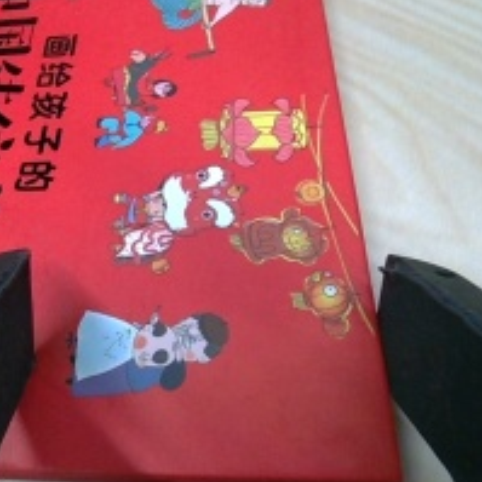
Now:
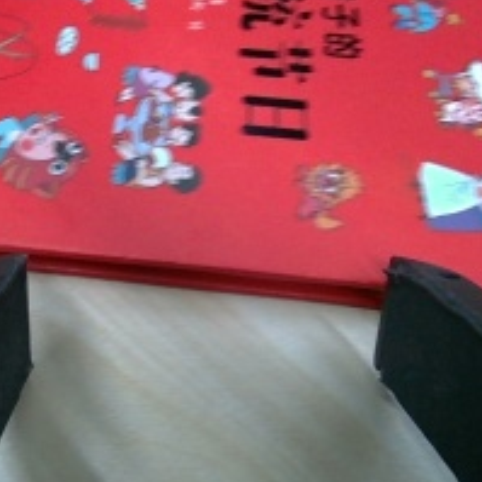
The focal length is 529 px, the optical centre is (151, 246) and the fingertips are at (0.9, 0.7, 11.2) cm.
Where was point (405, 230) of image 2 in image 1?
[46, 400]
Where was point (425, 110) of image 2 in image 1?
[103, 244]
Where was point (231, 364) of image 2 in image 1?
out of view
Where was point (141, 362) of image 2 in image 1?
out of view
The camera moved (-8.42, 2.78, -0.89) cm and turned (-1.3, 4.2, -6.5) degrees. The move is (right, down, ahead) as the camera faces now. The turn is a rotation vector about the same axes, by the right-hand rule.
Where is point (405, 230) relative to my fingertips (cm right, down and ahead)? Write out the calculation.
Same point in image 1: (46, 400)
Lens distortion: small
Corrected for the turn = (46, 400) rotated by (1.3, -4.2, 6.5) degrees = (-11, 375)
Disparity in x = -11 - 405 = -416 px
Pixels from centre = -11 - 151 = -162 px
Depth = (focal length * move right - pixels from centre * move ahead) / disparity = (529 * (-8.42) - (-162) * (-0.89)) / (-416) = (-4454.18 - 144.18) / (-416) = -4598.36 / (-416) = 11.1 cm
Right of the camera = (x - centre x) * depth / focal length = (405 - 151) * 11.1 / 529 = 5.3 cm
Down from the camera = (y - centre y) * depth / focal length = (230 - 246) * 11.1 / 529 = -0.3 cm
From the fingertips = (right, down, depth) - fingertips = (5.3, -0.3, 11.1) - (0.9, 0.7, 11.2) = (4.4, -1.0, -0.1) cm
Between the fingers? maybe
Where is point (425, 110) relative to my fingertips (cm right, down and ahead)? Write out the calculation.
Same point in image 1: (103, 244)
Lens distortion: small
Corrected for the turn = (103, 244) rotated by (1.3, -4.2, 6.5) degrees = (65, 224)
Disparity in x = 65 - 425 = -360 px
Pixels from centre = 65 - 151 = -86 px
Depth = (focal length * move right - pixels from centre * move ahead) / disparity = (529 * (-8.42) - (-86) * (-0.89)) / (-360) = (-4454.18 - 76.54) / (-360) = -4530.72 / (-360) = 12.6 cm
Right of the camera = (x - centre x) * depth / focal length = (425 - 151) * 12.6 / 529 = 6.5 cm
Down from the camera = (y - centre y) * depth / focal length = (110 - 246) * 12.6 / 529 = -3.2 cm
From the fingertips = (right, down, depth) - fingertips = (6.5, -3.2, 12.6) - (0.9, 0.7, 11.2) = (5.6, -3.9, 1.4) cm
Between the fingers? no
